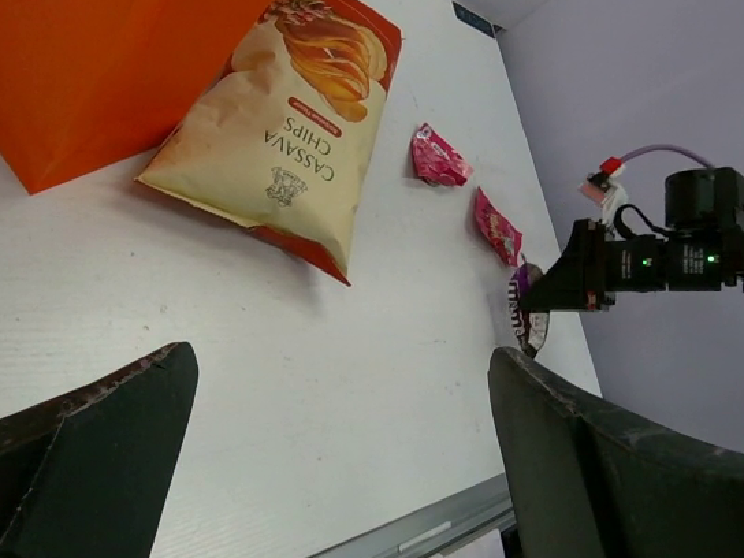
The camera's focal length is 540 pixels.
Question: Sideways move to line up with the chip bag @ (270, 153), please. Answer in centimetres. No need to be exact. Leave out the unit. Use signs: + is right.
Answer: -6

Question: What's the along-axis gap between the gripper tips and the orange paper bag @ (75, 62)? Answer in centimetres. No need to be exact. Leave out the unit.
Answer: 17

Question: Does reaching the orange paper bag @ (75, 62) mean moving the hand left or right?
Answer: left

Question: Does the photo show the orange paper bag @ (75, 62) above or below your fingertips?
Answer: above

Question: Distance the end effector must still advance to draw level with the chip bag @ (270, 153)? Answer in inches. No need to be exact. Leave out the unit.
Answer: 10

